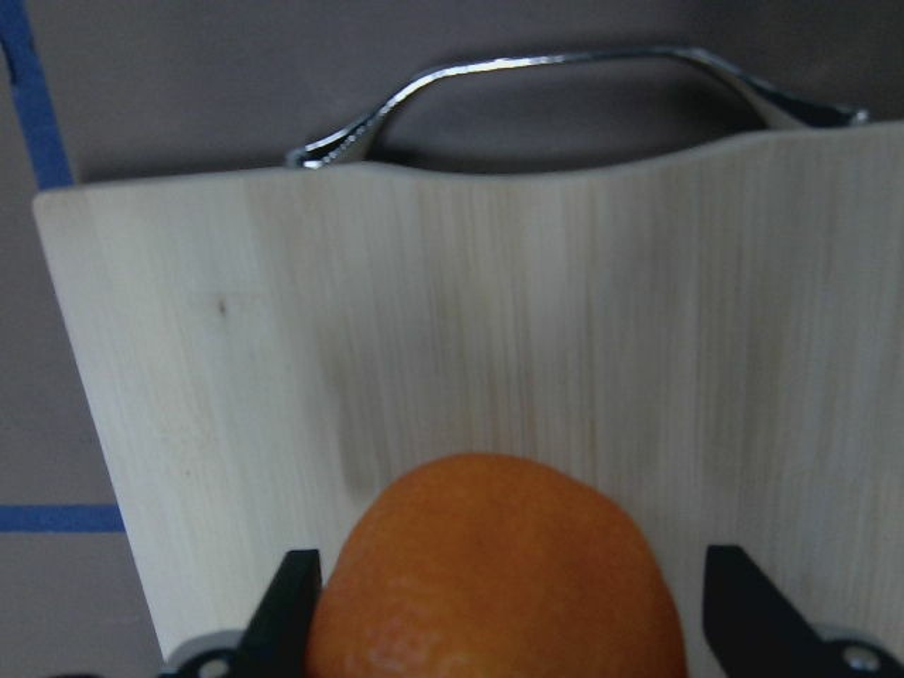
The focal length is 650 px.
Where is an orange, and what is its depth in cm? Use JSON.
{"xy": [493, 579], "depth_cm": 11.9}
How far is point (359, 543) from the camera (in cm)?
13.5
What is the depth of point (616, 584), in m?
0.130
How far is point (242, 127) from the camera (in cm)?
15.0
